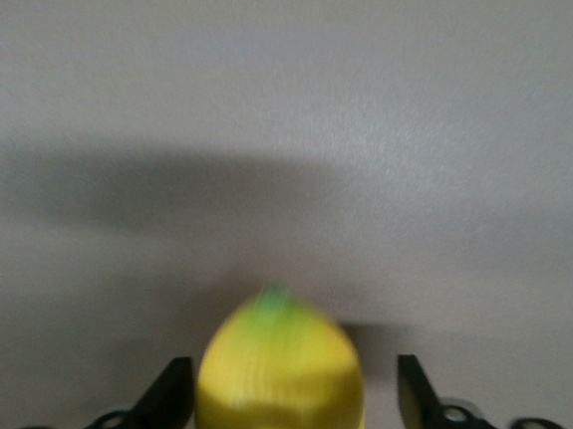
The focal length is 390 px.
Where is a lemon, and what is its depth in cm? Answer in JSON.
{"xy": [280, 396], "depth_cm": 12.1}
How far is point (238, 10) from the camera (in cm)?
14.9
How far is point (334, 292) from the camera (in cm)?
16.8
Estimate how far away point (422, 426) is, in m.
0.113
